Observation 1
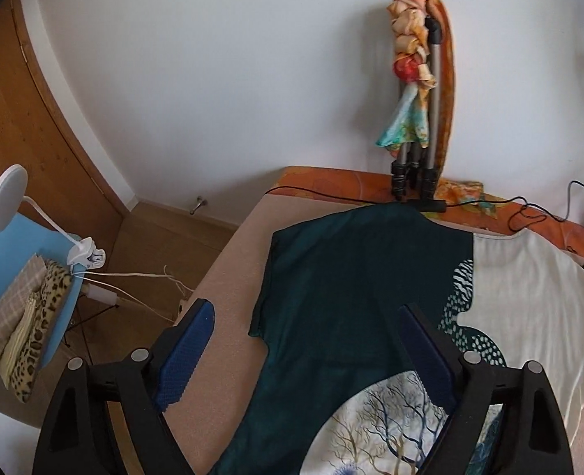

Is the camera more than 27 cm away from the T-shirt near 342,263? yes
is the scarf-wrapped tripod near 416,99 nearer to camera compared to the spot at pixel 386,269 yes
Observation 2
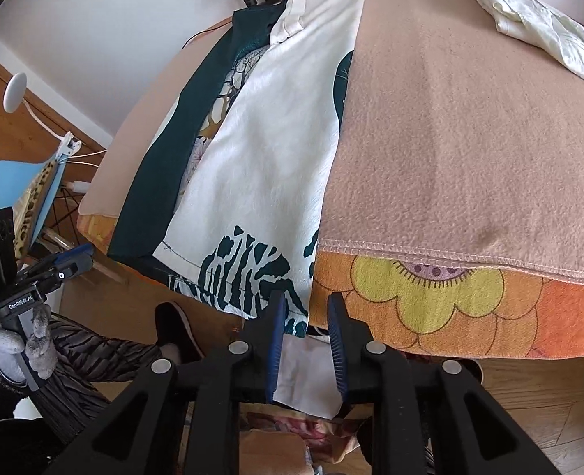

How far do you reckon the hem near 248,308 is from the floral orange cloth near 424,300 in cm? 10 cm
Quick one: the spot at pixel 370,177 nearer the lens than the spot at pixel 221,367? no
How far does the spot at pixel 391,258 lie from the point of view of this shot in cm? 12 cm
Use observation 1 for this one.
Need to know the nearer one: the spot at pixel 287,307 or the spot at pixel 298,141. the spot at pixel 287,307
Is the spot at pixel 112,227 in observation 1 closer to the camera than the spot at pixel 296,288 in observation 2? no
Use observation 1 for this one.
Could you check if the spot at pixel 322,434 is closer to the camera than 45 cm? yes
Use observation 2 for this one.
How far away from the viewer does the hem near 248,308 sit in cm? 14 cm
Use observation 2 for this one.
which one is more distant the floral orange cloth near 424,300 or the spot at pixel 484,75 the spot at pixel 484,75
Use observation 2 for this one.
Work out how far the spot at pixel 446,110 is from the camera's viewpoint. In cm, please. 14 cm
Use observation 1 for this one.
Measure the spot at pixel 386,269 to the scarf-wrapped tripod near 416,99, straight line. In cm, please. 23 cm
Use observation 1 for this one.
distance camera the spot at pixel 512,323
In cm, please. 22 cm
